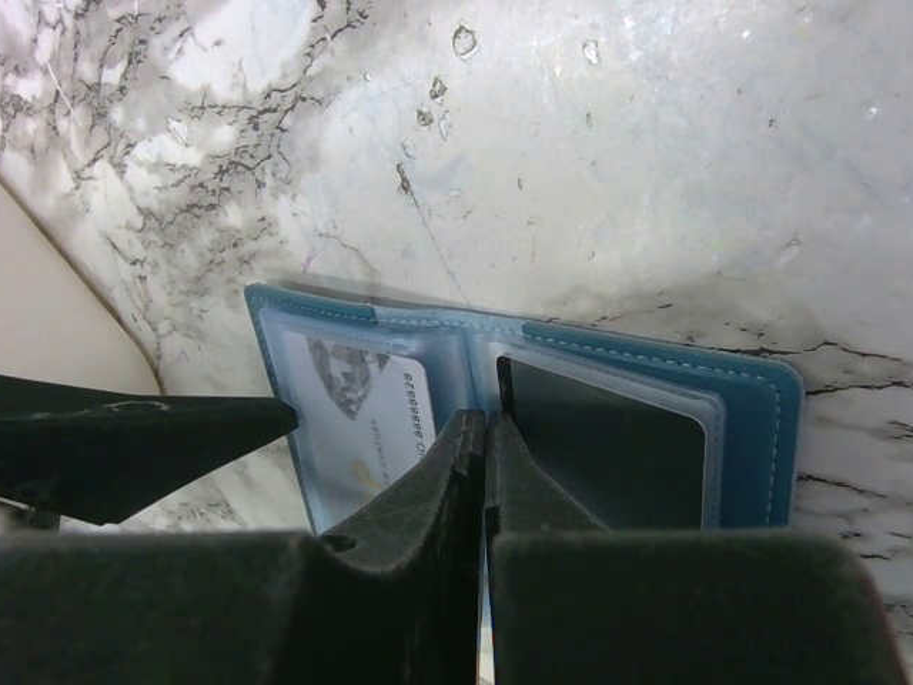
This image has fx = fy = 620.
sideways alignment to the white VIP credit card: Left 33 millimeters.
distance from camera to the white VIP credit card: 161 millimeters.
